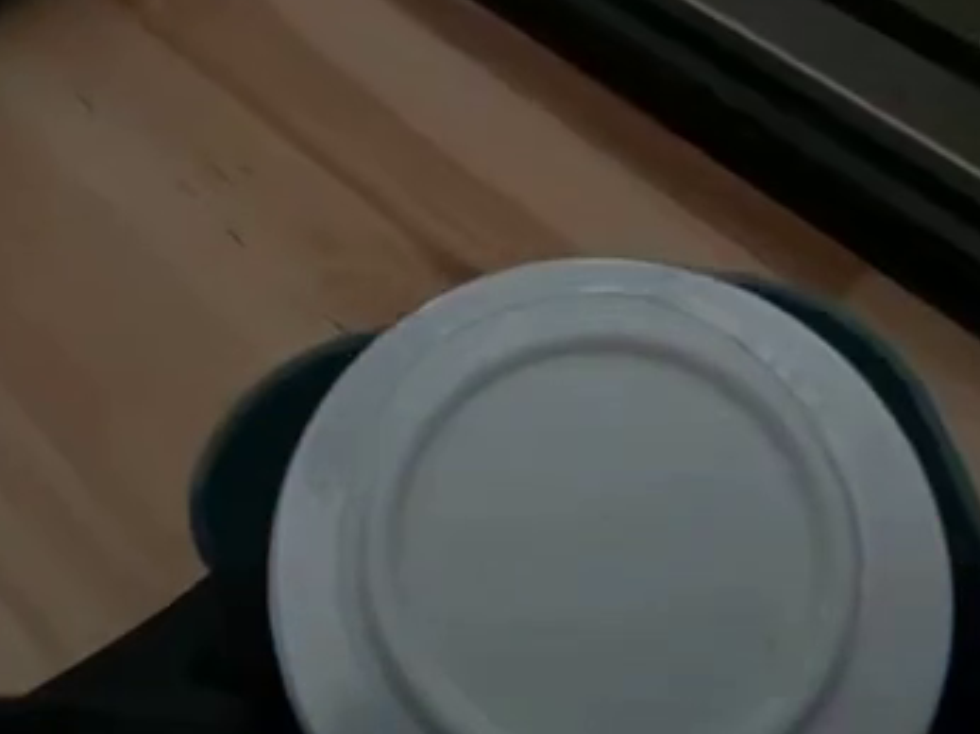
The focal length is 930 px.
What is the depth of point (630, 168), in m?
0.223
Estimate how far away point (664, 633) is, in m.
0.063
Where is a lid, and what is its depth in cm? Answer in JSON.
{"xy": [616, 588], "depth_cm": 6.4}
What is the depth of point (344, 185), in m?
0.223
